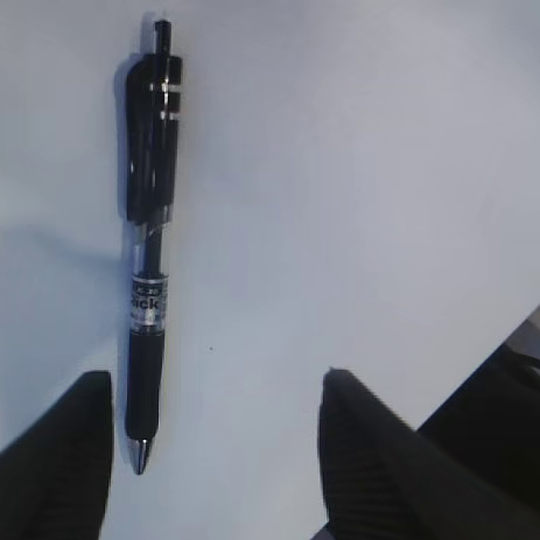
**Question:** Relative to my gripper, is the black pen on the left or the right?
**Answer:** Hmm, left.

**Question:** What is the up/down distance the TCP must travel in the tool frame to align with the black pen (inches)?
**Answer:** Nudge it 2.4 inches up.

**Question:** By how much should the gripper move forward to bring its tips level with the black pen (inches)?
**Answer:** Roughly 2.6 inches.

